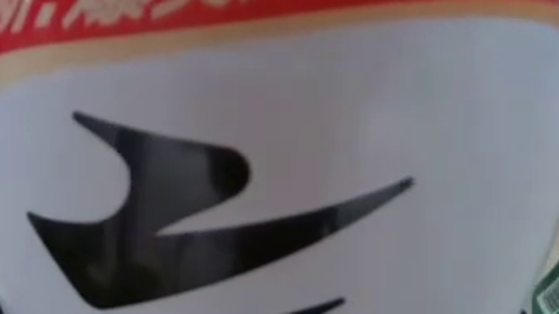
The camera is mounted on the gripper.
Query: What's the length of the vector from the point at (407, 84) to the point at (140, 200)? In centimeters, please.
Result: It comes to 2.7 centimeters.
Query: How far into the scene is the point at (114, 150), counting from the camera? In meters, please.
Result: Depth: 0.053 meters.
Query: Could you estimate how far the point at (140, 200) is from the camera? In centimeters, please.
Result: That's 5.4 centimeters.
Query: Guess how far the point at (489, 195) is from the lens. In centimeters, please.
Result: Maybe 6.1 centimeters.
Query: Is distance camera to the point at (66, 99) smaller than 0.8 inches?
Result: No
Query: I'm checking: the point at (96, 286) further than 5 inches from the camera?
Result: No
